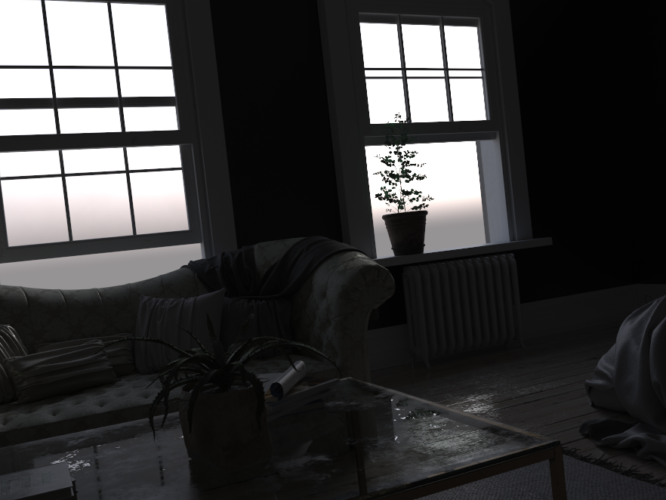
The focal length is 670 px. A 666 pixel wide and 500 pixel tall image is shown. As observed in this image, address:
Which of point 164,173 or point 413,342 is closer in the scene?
point 164,173

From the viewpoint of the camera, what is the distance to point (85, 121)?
454cm

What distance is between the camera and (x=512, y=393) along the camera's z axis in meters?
4.29

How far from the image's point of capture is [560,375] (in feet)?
15.2

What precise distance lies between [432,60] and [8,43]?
3.30 meters

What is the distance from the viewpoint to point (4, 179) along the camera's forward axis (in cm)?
436

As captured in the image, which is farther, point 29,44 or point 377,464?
point 29,44

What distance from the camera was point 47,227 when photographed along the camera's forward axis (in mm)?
4465

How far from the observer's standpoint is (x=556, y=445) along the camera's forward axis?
158 cm

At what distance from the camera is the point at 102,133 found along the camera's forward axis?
457 cm

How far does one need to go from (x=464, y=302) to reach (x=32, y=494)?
4.42 metres

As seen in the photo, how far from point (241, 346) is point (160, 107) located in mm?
3435

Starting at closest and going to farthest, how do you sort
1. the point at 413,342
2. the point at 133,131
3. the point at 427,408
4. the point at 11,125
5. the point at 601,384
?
the point at 427,408 → the point at 601,384 → the point at 11,125 → the point at 133,131 → the point at 413,342

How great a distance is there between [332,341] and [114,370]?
125cm

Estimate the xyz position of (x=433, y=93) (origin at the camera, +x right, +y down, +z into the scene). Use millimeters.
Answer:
(852, -1336, 5763)

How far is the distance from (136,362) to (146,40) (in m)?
2.33

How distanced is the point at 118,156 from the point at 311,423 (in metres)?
3.30

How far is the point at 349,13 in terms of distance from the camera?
17.8 ft

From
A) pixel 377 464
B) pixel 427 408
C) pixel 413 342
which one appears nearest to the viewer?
pixel 377 464

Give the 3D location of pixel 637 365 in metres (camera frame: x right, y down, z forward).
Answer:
(1.48, 0.56, 3.28)

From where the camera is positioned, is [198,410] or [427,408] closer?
[198,410]

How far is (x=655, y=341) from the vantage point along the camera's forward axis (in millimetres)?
3252

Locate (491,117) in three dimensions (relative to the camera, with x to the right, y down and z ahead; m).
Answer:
(1.40, -1.17, 5.99)
